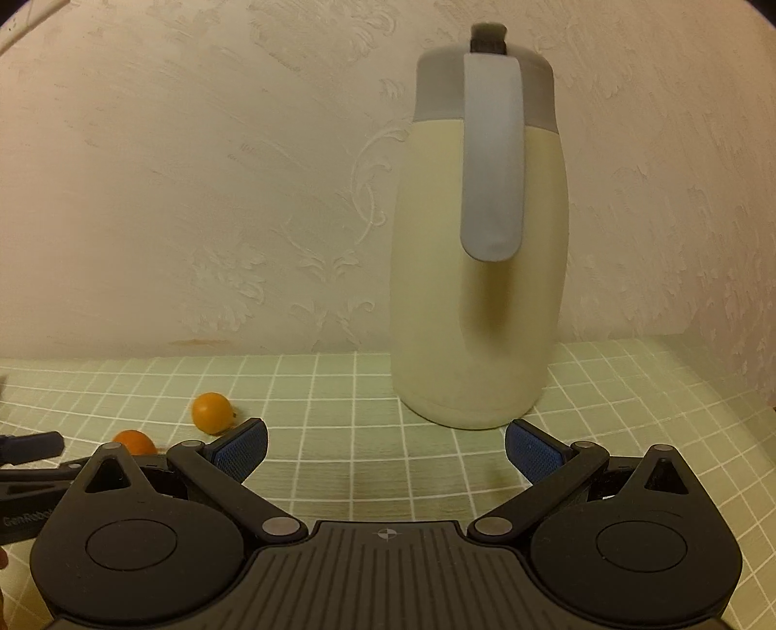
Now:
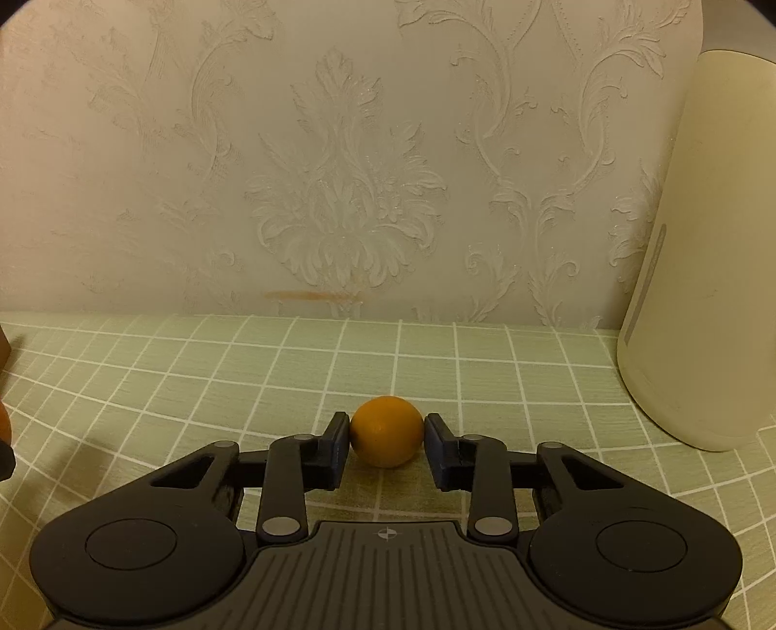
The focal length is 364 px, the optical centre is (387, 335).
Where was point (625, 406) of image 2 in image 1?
[391, 399]
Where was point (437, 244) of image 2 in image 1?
[268, 301]
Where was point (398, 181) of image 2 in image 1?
[238, 262]
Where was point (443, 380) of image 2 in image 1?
[261, 388]
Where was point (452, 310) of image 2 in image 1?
[288, 345]
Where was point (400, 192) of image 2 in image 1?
[240, 268]
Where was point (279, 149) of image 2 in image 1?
[167, 246]
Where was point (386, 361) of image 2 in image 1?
[231, 379]
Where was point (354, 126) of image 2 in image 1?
[208, 228]
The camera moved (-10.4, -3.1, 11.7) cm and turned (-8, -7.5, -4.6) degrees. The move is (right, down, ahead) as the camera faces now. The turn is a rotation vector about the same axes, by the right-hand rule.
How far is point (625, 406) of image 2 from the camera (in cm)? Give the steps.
Same point in image 1: (391, 399)
Lens distortion: too large to triangulate
Depth by eye ≈ 18.3 cm
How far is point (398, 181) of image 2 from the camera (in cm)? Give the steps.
Same point in image 1: (238, 262)
Lens distortion: too large to triangulate
Depth by eye ≈ 22.2 cm
